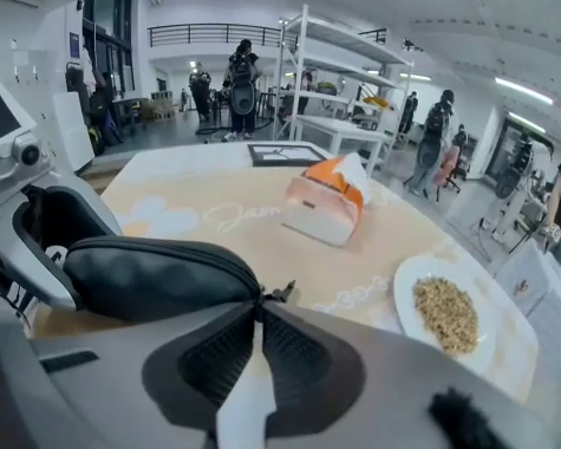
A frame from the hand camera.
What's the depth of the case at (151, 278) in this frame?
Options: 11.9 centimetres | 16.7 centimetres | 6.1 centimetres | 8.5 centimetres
8.5 centimetres
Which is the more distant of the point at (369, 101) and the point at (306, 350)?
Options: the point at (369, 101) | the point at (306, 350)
the point at (369, 101)
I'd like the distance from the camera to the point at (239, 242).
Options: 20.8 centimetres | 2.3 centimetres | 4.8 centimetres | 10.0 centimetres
20.8 centimetres
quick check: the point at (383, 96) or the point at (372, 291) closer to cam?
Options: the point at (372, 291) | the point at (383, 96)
the point at (372, 291)
